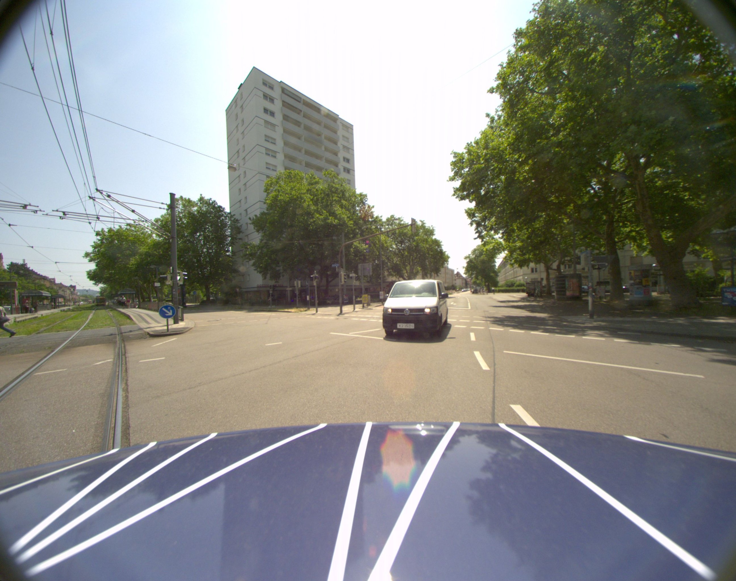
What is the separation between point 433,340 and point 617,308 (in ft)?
62.3

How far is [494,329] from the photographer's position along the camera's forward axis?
1072 cm

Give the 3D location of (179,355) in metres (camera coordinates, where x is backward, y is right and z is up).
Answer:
(-7.64, -5.63, -1.83)

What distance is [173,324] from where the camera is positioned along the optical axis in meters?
15.3

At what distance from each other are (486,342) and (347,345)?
14.4ft

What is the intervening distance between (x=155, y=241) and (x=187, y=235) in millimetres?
9786

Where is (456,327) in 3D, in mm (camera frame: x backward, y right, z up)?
(-11692, 3922, -1540)

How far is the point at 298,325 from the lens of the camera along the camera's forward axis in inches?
529

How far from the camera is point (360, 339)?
865 cm

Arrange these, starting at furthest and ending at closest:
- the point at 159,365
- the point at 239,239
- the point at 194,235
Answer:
the point at 239,239
the point at 194,235
the point at 159,365

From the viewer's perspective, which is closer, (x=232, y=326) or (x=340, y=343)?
(x=340, y=343)

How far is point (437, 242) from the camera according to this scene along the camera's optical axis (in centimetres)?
5282

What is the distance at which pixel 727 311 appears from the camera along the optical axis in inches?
462

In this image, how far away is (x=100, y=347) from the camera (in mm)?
9423

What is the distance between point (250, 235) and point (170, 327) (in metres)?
43.6

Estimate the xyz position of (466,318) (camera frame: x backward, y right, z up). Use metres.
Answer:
(-15.35, 5.76, -1.48)

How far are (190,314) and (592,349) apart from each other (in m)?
31.1

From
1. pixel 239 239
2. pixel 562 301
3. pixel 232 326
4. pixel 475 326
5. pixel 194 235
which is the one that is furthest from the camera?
pixel 239 239

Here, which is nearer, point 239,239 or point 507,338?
point 507,338

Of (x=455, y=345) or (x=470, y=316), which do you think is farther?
(x=470, y=316)

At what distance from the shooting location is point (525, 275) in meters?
69.1

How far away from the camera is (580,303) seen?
2541 cm

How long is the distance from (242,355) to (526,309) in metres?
22.8
